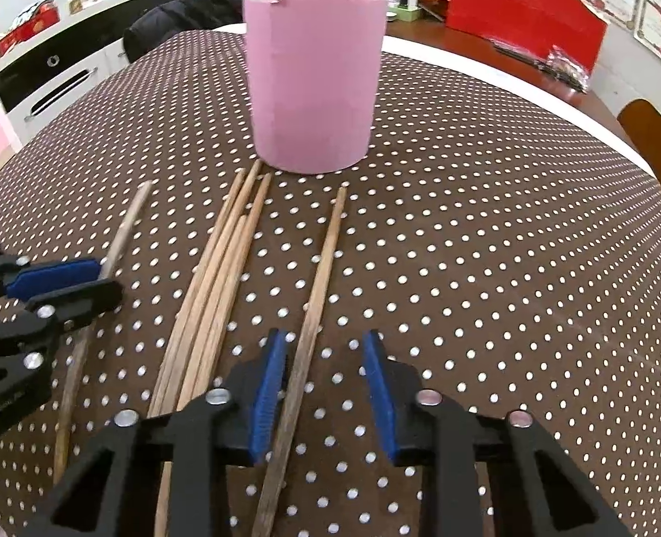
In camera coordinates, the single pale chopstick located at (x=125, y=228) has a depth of 158 mm.
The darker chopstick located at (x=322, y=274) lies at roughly 145 mm from the camera.
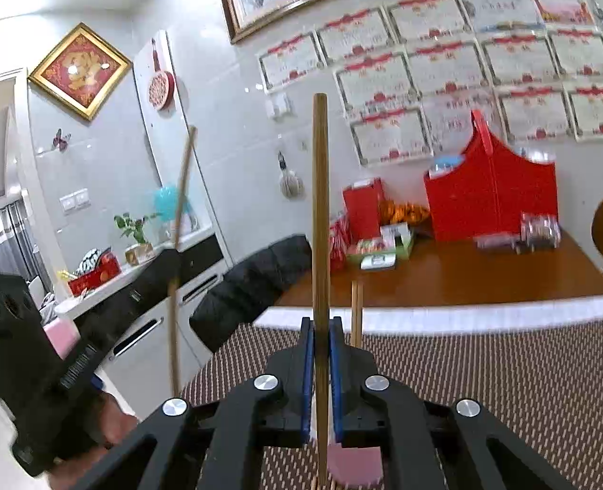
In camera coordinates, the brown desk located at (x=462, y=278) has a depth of 591 mm.
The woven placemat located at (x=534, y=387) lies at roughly 261 mm from the camera.
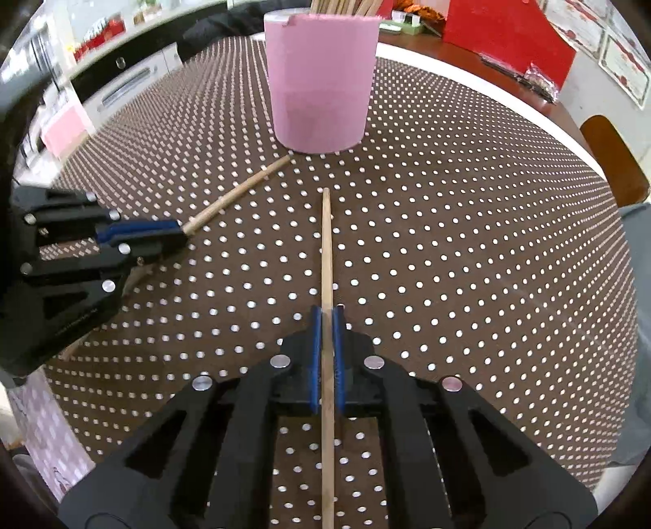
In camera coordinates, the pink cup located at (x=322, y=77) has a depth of 133 mm.
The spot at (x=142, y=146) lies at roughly 204 mm from the camera.
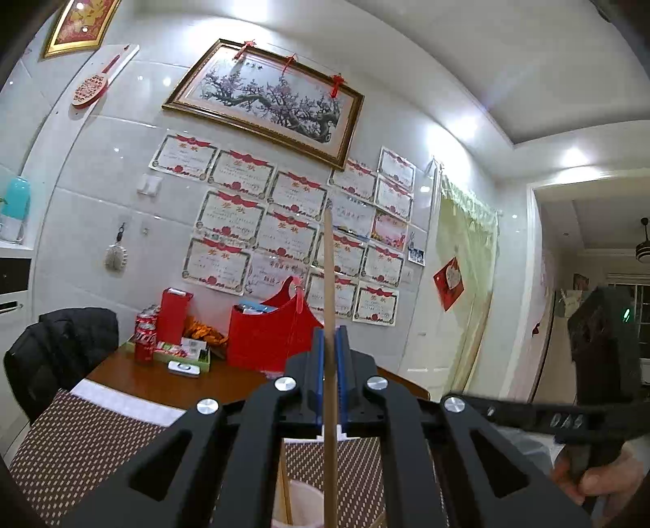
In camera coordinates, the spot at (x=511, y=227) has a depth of 1810 mm.
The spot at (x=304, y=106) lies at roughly 1078 mm from the camera.
